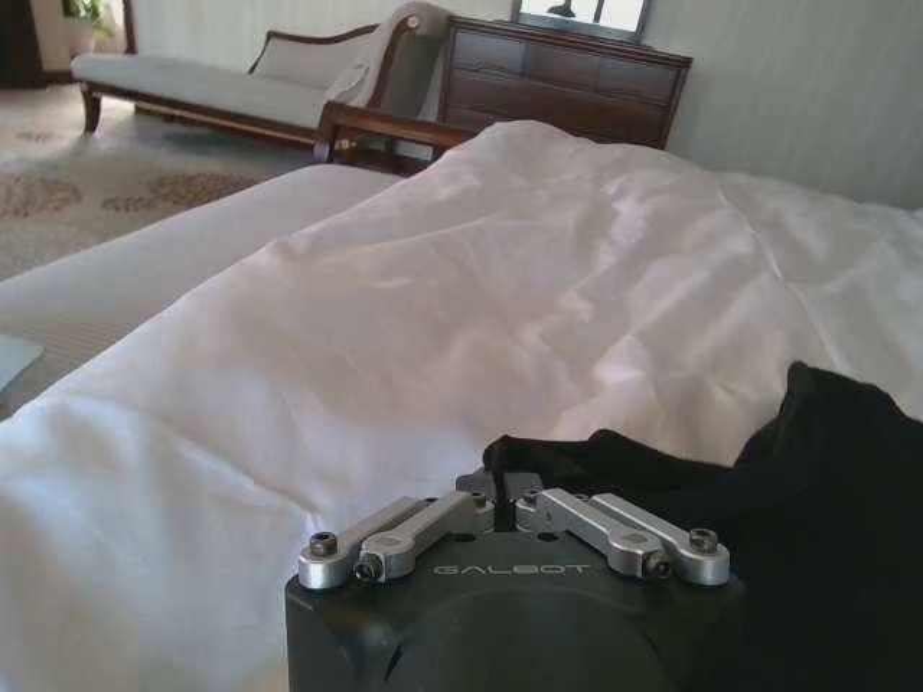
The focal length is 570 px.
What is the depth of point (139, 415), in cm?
22.7
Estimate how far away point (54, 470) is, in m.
0.199
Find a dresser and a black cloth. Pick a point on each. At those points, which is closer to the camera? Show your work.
Dresser: pixel (600, 90), depth ≈ 265.0 cm
Black cloth: pixel (841, 476), depth ≈ 29.1 cm
Depths: 29.1 < 265.0
Closer: black cloth
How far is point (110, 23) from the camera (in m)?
4.290
